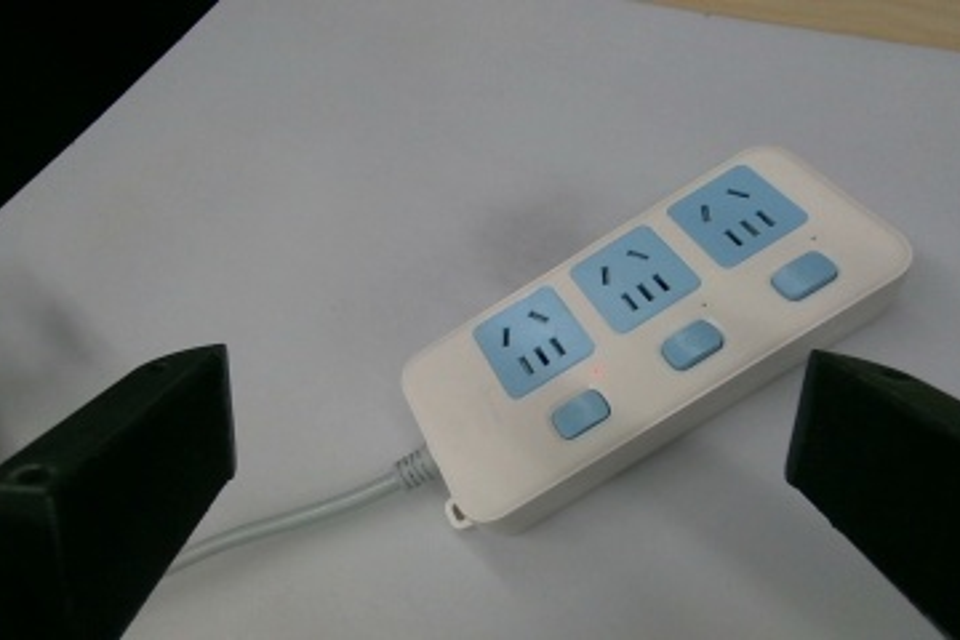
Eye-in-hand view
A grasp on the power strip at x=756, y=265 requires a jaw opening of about 3 inches.
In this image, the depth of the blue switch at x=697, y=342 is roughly 7 inches.
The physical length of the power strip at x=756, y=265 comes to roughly 6 inches.
